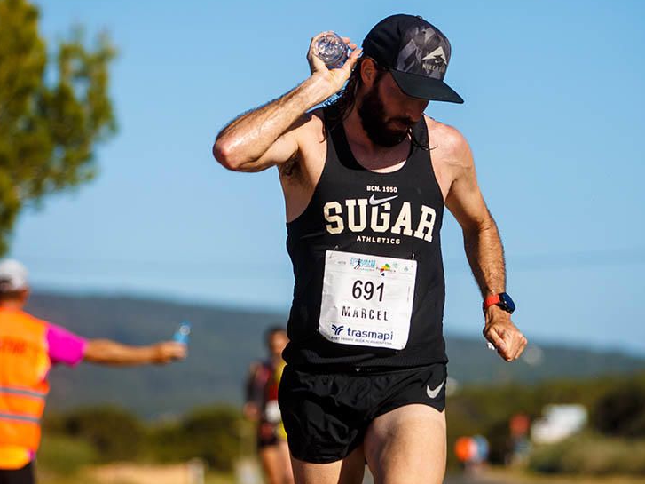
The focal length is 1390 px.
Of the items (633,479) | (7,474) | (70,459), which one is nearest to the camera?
(7,474)

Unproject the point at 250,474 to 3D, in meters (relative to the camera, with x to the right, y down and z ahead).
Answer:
(-1.98, 6.41, 38.39)

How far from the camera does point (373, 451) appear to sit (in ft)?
17.6

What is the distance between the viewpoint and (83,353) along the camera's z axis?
8.24 meters

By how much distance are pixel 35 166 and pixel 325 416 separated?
12.9 m

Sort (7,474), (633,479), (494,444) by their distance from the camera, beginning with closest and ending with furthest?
(7,474), (633,479), (494,444)

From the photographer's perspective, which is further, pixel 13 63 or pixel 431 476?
pixel 13 63

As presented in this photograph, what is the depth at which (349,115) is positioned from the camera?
5.65 meters

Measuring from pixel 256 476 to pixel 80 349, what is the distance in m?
35.2

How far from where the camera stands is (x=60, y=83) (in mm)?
18047

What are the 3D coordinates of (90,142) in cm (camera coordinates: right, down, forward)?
(-309, -132, 1846)

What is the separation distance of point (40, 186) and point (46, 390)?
9.98 meters

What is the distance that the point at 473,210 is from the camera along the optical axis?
19.5ft

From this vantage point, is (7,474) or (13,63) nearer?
(7,474)

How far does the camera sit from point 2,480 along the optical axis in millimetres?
8034

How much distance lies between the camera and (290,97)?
17.3ft

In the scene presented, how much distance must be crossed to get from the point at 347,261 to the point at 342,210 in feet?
0.65

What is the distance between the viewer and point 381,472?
5.28 meters

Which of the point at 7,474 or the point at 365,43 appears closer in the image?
the point at 365,43

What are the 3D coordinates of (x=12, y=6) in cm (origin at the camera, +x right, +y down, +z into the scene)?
(-360, -274, 1615)

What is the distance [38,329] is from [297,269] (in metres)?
3.12

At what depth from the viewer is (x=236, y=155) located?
16.9ft

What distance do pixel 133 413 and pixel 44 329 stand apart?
57.5m
